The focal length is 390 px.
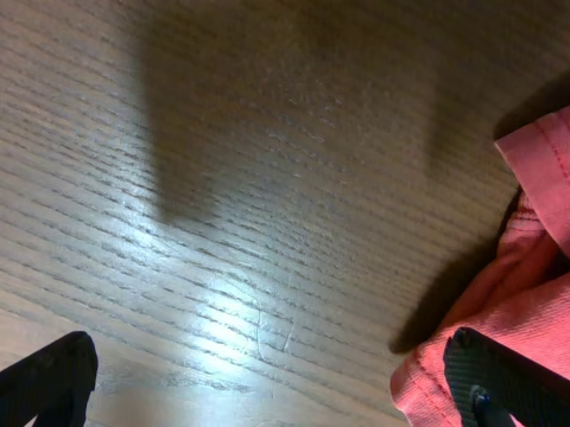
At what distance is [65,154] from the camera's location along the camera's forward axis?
120 millimetres

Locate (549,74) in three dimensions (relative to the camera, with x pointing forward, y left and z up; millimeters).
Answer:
(121, -82, 43)

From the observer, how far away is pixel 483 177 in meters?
0.133

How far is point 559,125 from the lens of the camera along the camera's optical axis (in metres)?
0.116

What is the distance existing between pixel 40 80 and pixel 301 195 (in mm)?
87

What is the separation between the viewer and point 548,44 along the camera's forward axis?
0.117 meters

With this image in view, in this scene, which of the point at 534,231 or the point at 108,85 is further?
the point at 534,231

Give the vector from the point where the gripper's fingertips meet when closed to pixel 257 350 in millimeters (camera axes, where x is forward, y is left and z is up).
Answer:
(61, 7, -22)

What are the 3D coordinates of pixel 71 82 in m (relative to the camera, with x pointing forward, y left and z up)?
(0.112, 0.064, 0.039)

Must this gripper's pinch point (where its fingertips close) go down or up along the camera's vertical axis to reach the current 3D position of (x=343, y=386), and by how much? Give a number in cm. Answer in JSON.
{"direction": "down", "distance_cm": 4.0}

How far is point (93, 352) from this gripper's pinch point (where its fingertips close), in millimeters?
44

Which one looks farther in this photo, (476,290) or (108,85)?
(476,290)

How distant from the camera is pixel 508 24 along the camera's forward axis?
115mm

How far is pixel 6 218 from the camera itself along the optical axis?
127 mm

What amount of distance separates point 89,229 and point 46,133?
0.112ft

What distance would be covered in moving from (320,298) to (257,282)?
25 millimetres

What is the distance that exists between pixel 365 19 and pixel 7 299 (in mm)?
157

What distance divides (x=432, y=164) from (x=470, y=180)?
15 millimetres

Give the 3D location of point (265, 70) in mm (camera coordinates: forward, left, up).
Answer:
(115, 6, 43)

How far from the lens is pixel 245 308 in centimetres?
14.7

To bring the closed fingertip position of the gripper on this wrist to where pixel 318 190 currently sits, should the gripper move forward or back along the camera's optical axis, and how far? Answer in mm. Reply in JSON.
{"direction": "forward", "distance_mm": 36}

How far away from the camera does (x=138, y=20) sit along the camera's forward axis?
107mm

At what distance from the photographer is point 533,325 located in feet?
0.388
